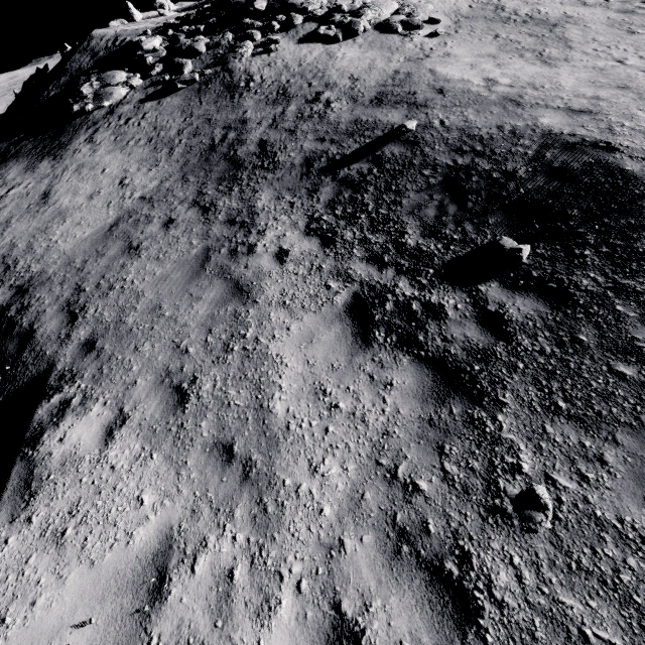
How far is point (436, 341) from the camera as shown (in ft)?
15.4

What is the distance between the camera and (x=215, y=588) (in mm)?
3133

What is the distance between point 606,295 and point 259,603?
5.62 m

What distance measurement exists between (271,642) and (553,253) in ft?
20.7

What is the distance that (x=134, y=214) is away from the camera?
31.3 feet

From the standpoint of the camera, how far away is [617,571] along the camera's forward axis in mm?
2613

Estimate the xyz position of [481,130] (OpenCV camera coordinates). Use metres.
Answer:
(3.98, -4.82, 8.09)

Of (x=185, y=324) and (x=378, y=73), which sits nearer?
(x=185, y=324)

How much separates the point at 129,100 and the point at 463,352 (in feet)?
59.9

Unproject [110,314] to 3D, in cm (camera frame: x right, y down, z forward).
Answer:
(-449, -16, 683)

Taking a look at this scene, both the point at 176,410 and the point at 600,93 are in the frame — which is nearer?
the point at 176,410

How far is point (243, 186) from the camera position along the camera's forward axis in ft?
30.1

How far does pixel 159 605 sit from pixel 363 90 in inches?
563

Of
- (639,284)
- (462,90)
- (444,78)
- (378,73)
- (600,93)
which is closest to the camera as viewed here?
(639,284)

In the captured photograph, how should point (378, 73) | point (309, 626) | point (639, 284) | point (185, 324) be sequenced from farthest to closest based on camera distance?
1. point (378, 73)
2. point (185, 324)
3. point (639, 284)
4. point (309, 626)

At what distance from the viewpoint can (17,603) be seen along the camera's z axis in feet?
10.7

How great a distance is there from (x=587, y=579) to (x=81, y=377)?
24.0 ft

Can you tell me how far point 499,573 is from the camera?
2.78 m

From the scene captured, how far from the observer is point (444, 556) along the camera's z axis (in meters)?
2.95

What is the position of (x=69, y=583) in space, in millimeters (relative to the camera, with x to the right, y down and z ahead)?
(-2614, 2687, 3326)

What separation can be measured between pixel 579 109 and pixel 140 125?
14948mm

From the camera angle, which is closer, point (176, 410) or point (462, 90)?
point (176, 410)

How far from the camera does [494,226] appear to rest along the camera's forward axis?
6234 mm
